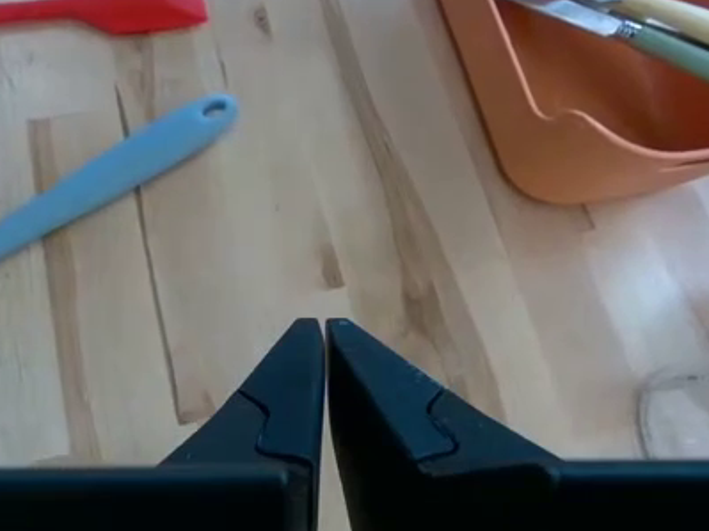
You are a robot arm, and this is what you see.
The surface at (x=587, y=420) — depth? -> approx. 0.290 m
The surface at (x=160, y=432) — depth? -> approx. 0.234 m
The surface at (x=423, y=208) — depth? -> approx. 0.302 m
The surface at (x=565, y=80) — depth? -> approx. 0.352 m
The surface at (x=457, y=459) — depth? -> approx. 0.063 m
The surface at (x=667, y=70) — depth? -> approx. 0.353 m
